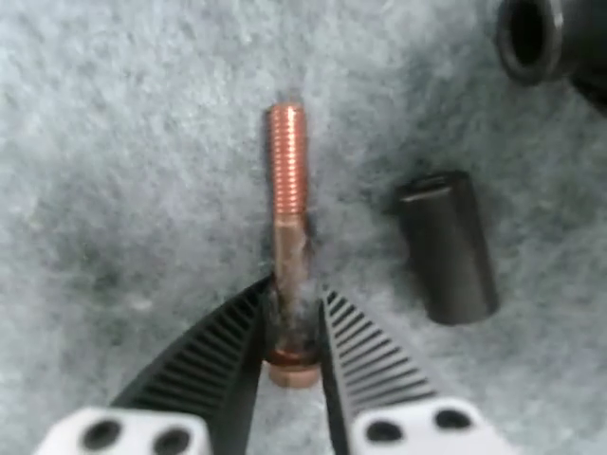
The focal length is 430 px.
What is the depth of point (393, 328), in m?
0.105
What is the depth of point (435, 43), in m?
0.108
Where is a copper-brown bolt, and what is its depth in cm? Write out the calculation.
Position in the image: (291, 359)
Edge pixels: (280, 103), (294, 385)
Size in the image = √((294 − 280)² + (385 − 103)²) = 282 px
Physical size ≈ 7.8 cm
Depth = focal length × physical size / size in the image = 430 × 7.8 / 282 = 11.9 cm
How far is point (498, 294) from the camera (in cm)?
12.3
